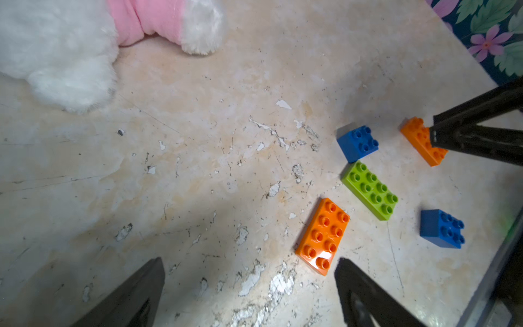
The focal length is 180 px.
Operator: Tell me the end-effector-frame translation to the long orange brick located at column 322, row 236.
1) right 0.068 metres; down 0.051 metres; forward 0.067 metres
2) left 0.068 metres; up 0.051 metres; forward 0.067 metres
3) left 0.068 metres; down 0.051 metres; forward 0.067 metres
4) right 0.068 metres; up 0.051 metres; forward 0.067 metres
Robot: 1
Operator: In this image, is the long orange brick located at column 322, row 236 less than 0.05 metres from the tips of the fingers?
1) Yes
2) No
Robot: 2
